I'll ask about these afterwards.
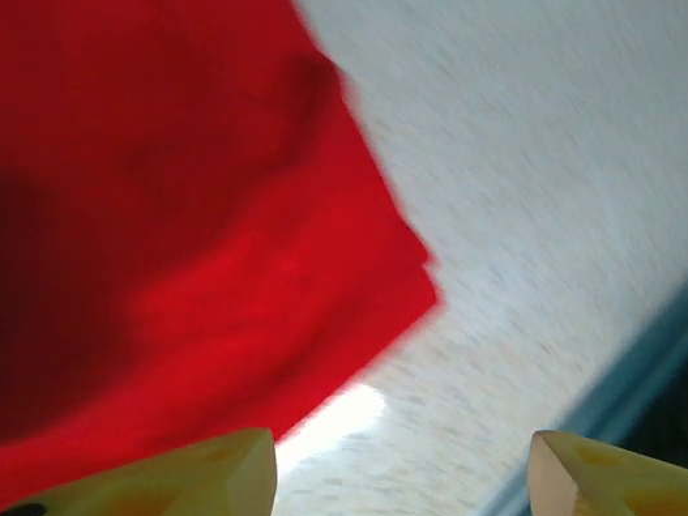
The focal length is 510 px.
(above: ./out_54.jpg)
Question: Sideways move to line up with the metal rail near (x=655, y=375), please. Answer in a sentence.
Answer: Centering the tool tip on the metal rail near (x=655, y=375) calls for a sideways translation of 19.2 cm right.

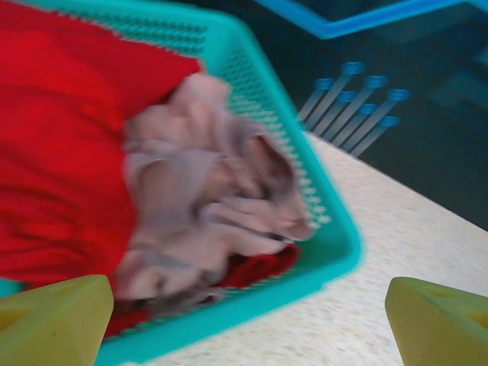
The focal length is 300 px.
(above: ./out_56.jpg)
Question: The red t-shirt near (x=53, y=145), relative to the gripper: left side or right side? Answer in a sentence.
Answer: The lateral correction needed for the red t-shirt near (x=53, y=145) is to the left.

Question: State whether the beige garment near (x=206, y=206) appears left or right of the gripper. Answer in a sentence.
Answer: Relative to the end effector, the beige garment near (x=206, y=206) falls on the left.

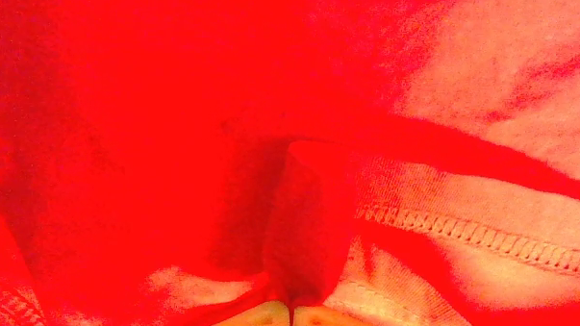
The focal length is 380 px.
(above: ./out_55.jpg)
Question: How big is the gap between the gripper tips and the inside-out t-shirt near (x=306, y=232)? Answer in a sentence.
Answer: The separation between the fingertips and the inside-out t-shirt near (x=306, y=232) measures 2.2 cm.

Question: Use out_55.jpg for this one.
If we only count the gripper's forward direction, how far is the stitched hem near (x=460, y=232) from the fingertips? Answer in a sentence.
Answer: Along the gripper's pointing direction, the stitched hem near (x=460, y=232) lies ahead of the fingertips by 1.4 cm.

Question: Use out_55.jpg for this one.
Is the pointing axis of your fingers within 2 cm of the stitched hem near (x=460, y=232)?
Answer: no

